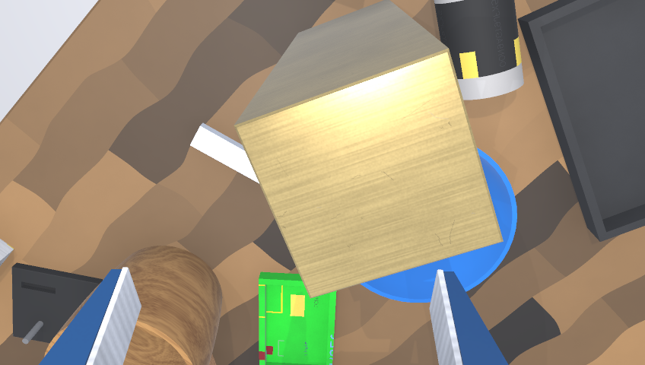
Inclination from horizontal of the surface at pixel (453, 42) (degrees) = 51
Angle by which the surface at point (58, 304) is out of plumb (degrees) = 90
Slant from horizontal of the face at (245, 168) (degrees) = 0
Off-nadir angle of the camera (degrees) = 22
